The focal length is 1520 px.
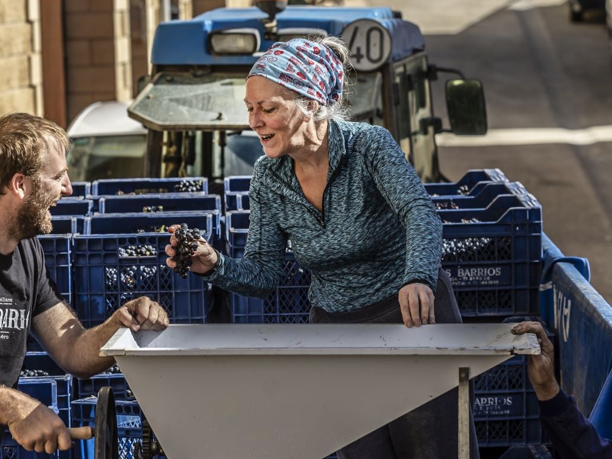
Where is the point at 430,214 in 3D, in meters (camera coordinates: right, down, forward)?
(0.36, -0.04, 4.39)

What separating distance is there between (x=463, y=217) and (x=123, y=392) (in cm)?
176

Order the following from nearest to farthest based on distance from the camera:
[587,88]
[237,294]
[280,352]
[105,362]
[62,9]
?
[280,352] < [105,362] < [237,294] < [62,9] < [587,88]

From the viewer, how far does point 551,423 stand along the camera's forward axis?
4451 mm

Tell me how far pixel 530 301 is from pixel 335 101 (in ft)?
7.66

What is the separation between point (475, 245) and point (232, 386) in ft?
9.39

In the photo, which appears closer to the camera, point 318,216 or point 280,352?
point 280,352

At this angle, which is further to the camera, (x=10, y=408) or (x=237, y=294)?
(x=237, y=294)

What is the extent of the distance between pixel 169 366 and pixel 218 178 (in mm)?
4801

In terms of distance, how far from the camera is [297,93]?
4.36 m

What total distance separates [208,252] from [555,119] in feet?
59.7

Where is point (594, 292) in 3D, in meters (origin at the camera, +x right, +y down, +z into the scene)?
(1.14, 0.25, 5.98)

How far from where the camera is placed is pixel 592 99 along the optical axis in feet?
77.6

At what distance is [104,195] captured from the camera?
7.35m

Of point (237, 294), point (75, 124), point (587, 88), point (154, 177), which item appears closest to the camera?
point (237, 294)

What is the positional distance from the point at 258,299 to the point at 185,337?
5.10 feet

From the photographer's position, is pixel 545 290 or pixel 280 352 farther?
pixel 545 290

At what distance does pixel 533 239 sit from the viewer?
658cm

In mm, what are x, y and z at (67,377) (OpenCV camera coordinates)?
(-860, 535, 5458)

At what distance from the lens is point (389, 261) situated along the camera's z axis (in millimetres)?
4610

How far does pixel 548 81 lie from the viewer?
25.3 m

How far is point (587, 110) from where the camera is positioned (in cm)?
2284

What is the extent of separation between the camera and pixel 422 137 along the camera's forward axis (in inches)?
360
